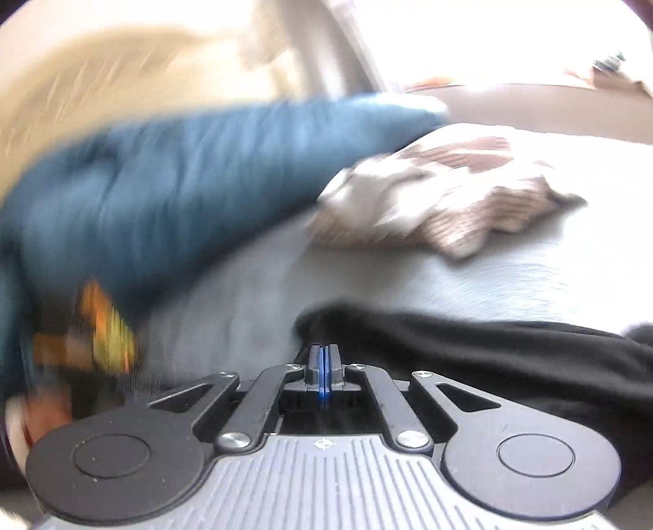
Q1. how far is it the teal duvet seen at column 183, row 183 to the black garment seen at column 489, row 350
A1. 536 mm

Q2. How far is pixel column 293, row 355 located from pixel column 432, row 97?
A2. Just about 1629 mm.

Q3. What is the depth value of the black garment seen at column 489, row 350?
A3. It's roughly 237 mm from the lens.

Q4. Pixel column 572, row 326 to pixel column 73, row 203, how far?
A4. Approximately 807 mm.

